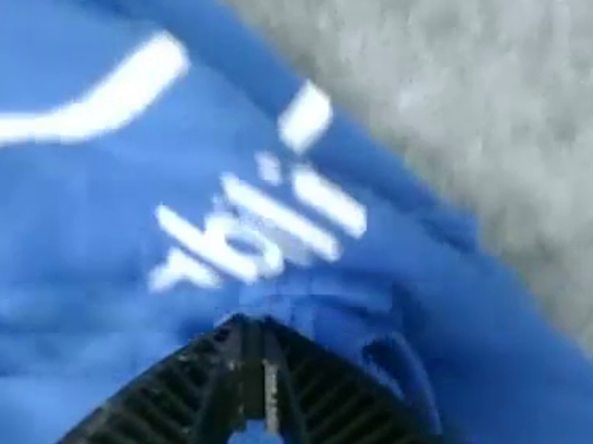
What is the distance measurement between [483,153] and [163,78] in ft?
0.18

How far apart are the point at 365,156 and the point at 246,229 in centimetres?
2.3

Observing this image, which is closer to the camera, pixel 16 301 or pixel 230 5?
pixel 230 5

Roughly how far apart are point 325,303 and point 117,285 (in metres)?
0.04

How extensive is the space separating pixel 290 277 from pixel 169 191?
0.03m

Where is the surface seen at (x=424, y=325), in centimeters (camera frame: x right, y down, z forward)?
(2.3, 1.8, 12.7)

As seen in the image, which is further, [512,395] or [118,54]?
[512,395]

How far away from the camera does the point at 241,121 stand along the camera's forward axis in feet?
0.37

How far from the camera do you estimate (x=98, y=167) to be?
120 millimetres

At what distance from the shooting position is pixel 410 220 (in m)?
0.12

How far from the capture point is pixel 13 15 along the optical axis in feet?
0.36

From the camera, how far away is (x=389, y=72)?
11.6 cm

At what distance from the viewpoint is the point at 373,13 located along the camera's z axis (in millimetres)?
112

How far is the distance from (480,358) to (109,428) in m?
0.07

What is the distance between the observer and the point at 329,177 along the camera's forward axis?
0.387 feet

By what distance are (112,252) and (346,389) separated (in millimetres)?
49

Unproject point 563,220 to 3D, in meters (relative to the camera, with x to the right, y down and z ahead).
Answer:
(0.047, 0.000, 0.126)

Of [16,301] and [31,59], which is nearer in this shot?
[31,59]

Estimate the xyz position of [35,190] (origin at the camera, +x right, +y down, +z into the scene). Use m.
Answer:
(-0.044, -0.005, 0.123)

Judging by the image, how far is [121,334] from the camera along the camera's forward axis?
134 millimetres

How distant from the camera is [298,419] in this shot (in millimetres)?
103
